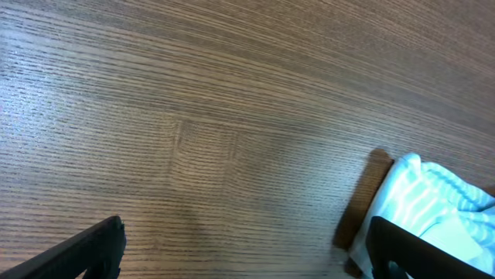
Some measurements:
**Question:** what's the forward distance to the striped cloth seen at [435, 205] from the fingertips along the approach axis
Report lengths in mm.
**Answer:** Around 90mm forward.

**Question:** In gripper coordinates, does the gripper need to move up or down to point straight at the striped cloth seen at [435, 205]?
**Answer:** Shift down.

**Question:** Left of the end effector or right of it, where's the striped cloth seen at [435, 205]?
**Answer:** Right for the striped cloth seen at [435, 205].

